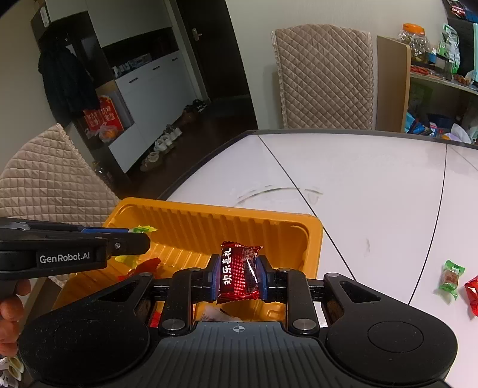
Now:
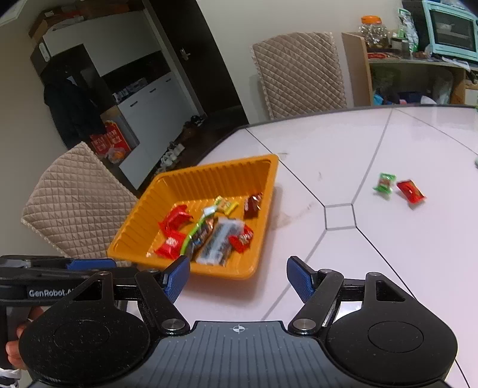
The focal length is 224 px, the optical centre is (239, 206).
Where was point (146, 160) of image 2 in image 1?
[139, 142]
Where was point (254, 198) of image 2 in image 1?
hidden
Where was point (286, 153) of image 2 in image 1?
[318, 192]
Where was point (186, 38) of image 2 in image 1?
[200, 17]
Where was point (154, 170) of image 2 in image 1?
[146, 154]
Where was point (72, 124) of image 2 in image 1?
[64, 96]
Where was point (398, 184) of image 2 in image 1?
[466, 283]
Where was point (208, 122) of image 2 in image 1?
[211, 108]
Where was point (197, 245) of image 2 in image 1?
hidden
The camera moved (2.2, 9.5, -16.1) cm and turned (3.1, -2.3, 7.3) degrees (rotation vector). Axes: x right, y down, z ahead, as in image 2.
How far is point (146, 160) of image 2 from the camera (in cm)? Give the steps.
In image 1: (139, 142)
Lens distortion: too large to triangulate
Depth by eye ~ 222.3 cm
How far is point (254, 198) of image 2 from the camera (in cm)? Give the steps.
In image 1: hidden, so can't triangulate
Depth by eye ~ 37.7 cm
